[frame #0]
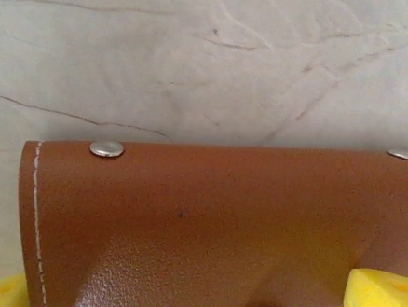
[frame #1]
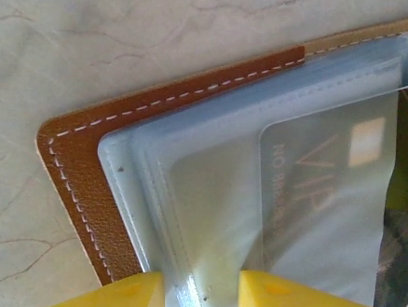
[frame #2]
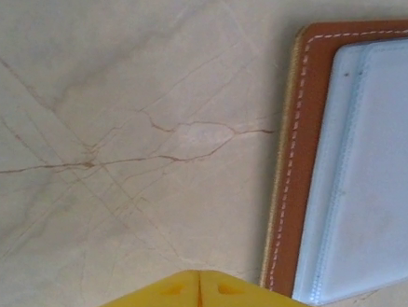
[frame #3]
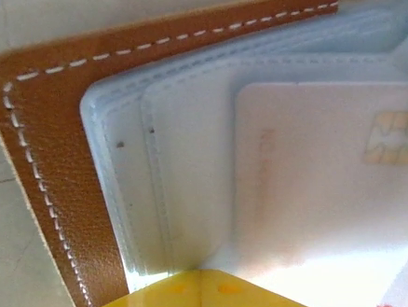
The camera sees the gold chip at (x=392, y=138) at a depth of 7 cm.
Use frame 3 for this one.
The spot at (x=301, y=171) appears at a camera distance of 7 cm.
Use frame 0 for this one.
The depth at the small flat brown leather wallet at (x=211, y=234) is 8 cm.
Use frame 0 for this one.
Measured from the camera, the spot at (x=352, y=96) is 10 cm away.
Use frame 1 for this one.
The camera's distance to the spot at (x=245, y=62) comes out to 8 cm.
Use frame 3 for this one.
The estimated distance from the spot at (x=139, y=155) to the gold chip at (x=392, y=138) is 5 cm.
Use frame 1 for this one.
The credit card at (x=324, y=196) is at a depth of 9 cm.
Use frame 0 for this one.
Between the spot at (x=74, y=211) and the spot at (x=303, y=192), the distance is 5 cm.
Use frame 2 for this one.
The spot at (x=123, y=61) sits 8 cm from the camera.
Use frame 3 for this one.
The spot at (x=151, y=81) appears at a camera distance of 5 cm.
